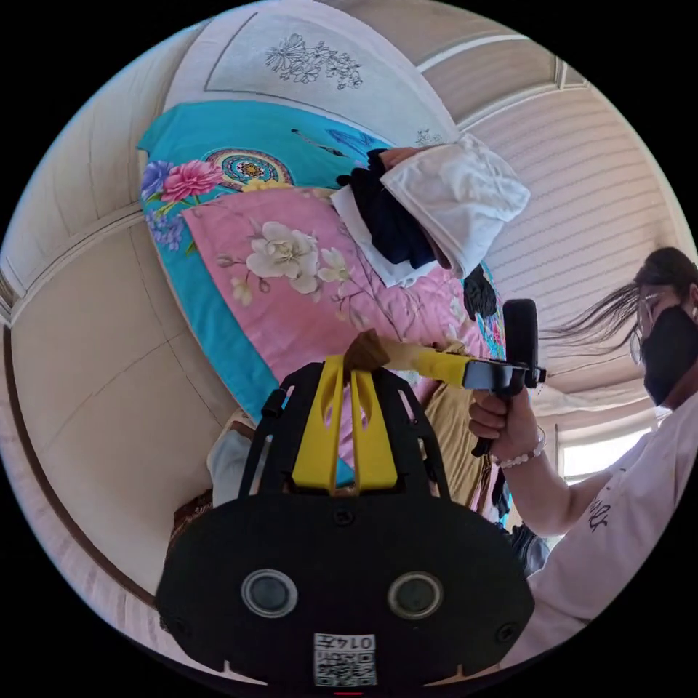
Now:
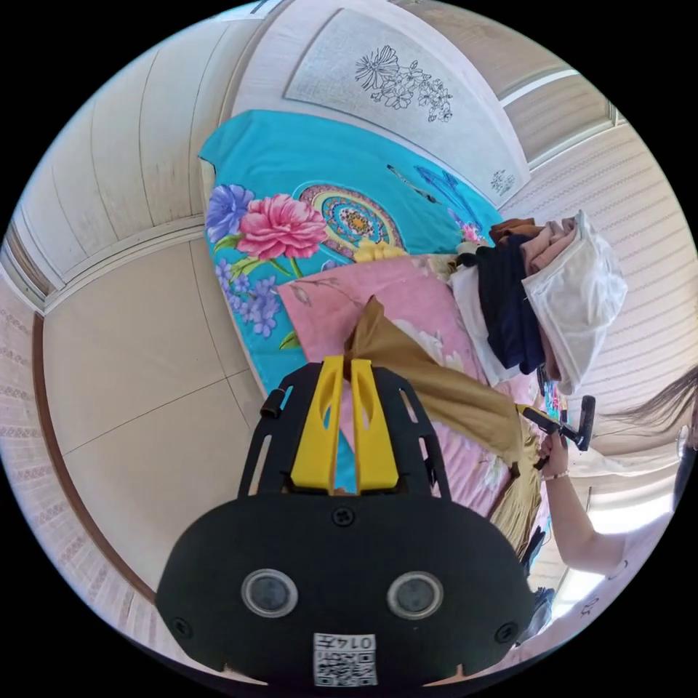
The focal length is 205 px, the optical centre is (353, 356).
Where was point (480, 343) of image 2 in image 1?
[368, 248]
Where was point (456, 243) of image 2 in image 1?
hidden
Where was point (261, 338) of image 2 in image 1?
[174, 253]
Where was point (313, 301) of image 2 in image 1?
[205, 215]
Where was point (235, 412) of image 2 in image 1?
[178, 372]
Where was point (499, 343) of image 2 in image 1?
[380, 240]
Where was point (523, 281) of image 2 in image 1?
[381, 178]
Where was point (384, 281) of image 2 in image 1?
[263, 200]
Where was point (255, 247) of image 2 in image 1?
[172, 196]
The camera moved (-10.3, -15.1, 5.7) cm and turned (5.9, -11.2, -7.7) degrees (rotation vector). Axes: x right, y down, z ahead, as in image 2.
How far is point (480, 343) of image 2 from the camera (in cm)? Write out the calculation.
Match in image 1: (368, 248)
Lens distortion: too large to triangulate
Depth by eye ≈ 33.6 cm
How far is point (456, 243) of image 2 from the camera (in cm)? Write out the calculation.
Match in image 1: hidden, so can't triangulate
Depth by eye ≈ 47.1 cm
